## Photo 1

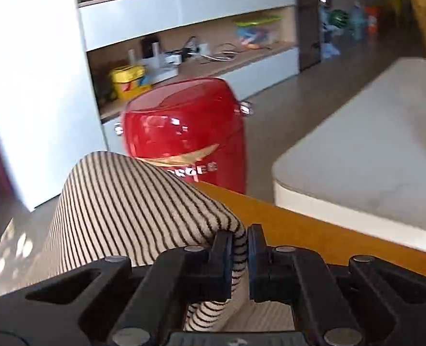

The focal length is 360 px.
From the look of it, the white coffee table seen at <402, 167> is 66 cm from the camera.
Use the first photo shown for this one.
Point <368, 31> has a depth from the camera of 353 cm.
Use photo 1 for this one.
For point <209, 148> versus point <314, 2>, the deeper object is point <314, 2>.
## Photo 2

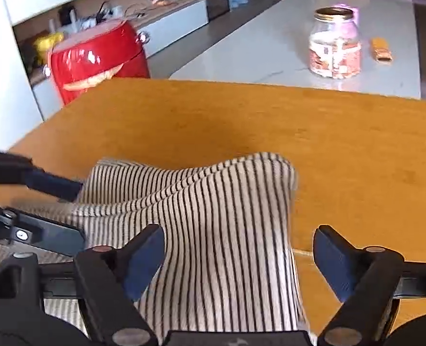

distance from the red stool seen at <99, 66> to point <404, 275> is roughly 87 cm
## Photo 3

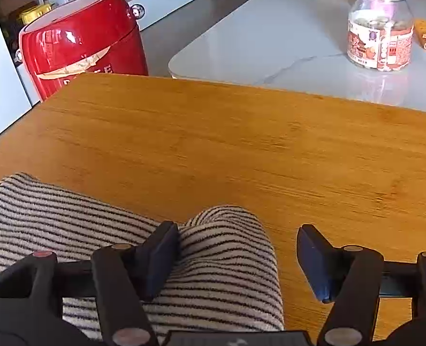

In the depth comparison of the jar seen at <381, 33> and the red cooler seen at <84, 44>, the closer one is the jar.
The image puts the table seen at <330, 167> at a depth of 26 cm.
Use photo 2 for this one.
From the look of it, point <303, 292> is 23 cm from the camera.
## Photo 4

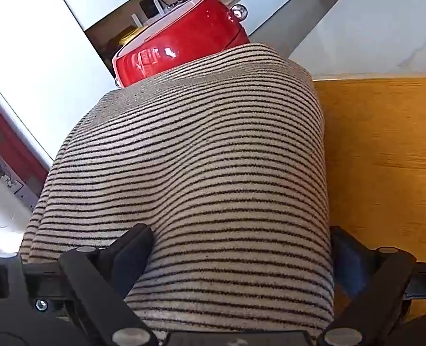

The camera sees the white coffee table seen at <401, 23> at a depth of 55 cm.
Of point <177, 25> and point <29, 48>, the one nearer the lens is point <177, 25>.
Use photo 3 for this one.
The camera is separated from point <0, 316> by 6 cm.
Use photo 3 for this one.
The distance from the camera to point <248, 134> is 31 cm.
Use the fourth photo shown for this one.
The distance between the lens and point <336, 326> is 6 cm.
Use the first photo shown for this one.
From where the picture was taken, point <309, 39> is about 281 cm away.
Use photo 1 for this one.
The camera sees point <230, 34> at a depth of 241 cm.
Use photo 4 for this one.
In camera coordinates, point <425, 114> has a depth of 20 cm.
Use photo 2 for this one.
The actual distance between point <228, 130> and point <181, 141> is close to 6 cm.
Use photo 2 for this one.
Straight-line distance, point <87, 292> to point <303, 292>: 19 cm.
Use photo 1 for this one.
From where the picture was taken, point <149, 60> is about 194 cm away.
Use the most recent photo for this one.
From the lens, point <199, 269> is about 12 cm away.
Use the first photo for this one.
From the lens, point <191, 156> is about 70 cm away.
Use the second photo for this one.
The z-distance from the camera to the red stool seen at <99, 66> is 83 cm.
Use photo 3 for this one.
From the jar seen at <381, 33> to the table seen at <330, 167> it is 42 cm.
